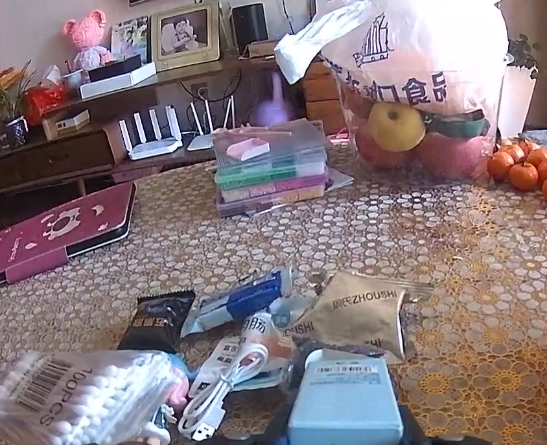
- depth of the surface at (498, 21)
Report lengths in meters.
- 0.494 meters
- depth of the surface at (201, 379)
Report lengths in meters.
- 0.327 meters
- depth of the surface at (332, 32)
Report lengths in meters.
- 0.479 meters
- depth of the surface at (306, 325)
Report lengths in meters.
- 0.333 meters
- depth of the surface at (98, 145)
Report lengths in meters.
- 1.933 meters
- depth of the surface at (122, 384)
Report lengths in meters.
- 0.180 meters
